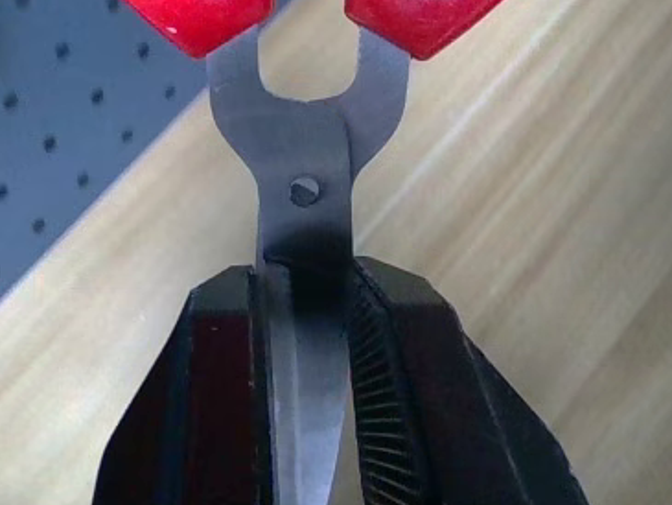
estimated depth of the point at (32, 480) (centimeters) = 22.9
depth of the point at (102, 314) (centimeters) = 25.3
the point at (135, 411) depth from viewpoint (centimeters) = 7.0
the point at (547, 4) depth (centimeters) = 27.6
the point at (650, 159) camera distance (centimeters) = 24.3
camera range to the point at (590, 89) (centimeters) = 25.8
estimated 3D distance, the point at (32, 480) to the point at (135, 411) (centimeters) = 18.8
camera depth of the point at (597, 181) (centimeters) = 24.3
